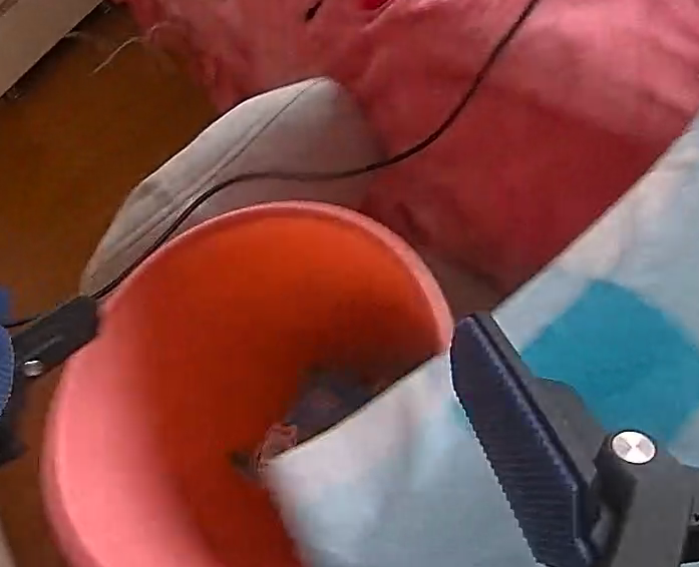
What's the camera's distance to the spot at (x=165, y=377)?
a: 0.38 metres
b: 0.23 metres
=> a
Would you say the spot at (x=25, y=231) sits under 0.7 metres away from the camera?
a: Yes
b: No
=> b
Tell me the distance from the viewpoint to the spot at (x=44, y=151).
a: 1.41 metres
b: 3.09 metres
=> a
